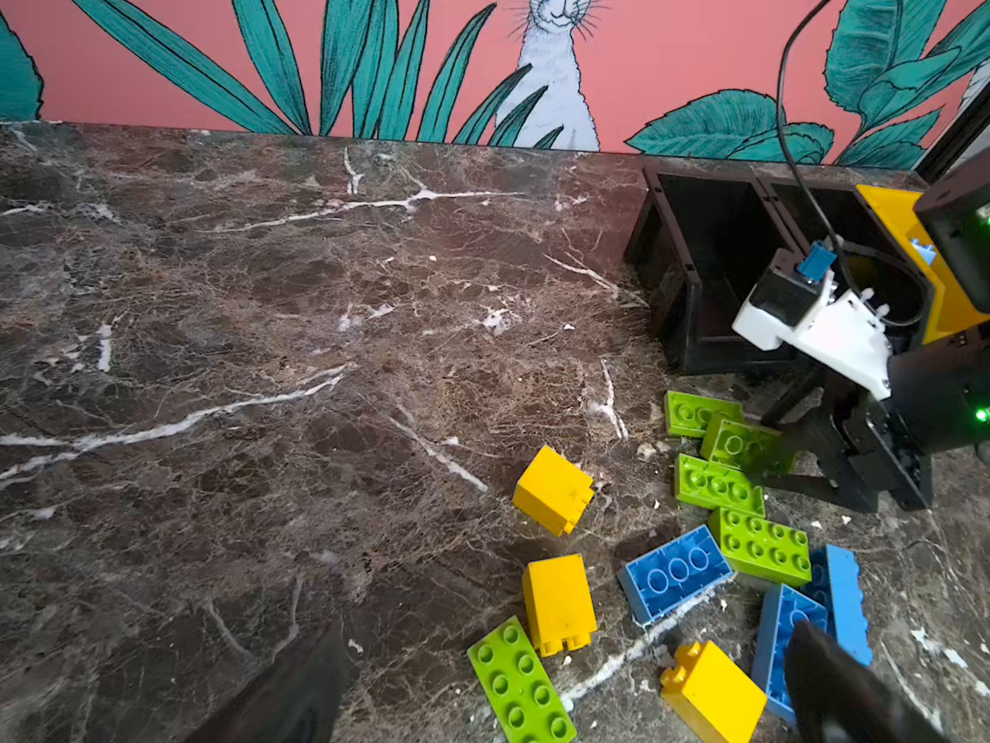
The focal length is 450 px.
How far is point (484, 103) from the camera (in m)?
0.517
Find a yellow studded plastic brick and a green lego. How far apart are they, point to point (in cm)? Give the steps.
Yellow studded plastic brick: pixel (713, 695), depth ≈ 23.8 cm
Green lego: pixel (538, 728), depth ≈ 23.3 cm
Gap in the image plane ≈ 9.3 cm
Depth gap = 23.8 − 23.3 = 0.5 cm
Straight-line distance = √(gap in the image plane² + depth gap²) = √(9.3² + 0.5²) = 9.3 cm
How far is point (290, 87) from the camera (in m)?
0.458
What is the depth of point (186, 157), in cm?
41.3
